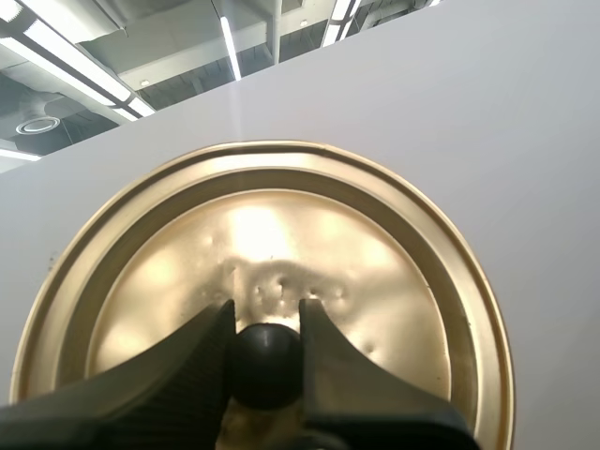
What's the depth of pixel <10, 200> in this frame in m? 0.317
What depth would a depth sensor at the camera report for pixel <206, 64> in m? 2.070
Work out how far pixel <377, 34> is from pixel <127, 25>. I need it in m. 1.611
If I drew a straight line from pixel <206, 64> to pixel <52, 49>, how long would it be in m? 0.889
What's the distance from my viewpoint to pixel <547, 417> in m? 0.253
